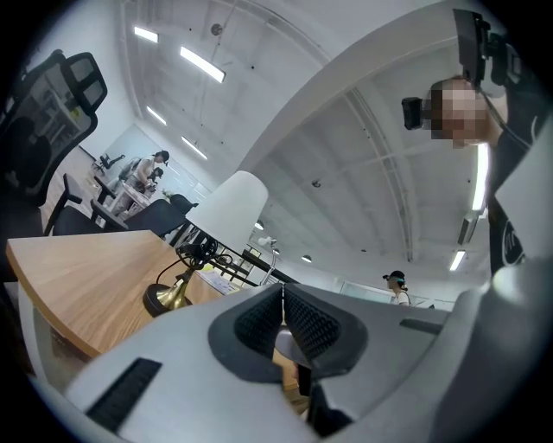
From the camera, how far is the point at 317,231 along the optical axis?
223.59 inches

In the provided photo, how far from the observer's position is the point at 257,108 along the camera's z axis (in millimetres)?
2478

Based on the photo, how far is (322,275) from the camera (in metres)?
6.568

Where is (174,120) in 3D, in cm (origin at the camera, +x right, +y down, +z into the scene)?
(-427.0, -413.3, 377.2)

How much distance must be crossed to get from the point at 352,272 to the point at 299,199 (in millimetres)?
4396

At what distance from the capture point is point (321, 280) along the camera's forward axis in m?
6.404

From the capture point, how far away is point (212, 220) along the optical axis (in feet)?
0.788

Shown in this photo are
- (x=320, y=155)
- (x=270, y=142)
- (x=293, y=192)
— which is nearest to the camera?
(x=270, y=142)

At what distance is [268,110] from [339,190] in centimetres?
262.3

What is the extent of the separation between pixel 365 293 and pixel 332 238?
3330mm

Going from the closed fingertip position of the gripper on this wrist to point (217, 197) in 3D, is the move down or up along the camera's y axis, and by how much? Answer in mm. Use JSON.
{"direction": "up", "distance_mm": 103}

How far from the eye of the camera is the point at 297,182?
3841mm

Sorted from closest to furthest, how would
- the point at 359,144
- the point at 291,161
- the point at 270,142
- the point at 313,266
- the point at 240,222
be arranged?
the point at 240,222
the point at 270,142
the point at 359,144
the point at 291,161
the point at 313,266

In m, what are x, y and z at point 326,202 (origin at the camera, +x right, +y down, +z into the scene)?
(1.498, -0.546, 3.922)

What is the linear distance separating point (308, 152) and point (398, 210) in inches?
100.27

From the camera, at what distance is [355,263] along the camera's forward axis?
540.4cm

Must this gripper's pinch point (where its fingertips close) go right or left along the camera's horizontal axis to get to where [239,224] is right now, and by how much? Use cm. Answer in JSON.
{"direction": "left", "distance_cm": 9.0}

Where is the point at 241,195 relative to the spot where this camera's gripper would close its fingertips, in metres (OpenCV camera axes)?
(-0.088, -0.107, 0.167)

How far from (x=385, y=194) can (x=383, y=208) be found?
0.523m

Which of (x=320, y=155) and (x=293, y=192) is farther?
(x=293, y=192)

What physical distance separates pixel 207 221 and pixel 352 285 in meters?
7.694

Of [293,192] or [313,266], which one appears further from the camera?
[313,266]

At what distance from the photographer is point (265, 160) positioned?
12.239ft

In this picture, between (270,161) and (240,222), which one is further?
(270,161)

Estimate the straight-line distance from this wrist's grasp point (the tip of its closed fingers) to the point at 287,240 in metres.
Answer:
7.372

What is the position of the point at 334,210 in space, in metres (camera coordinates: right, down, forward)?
(1.818, -0.311, 3.995)

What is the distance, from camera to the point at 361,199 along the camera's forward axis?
301.2cm
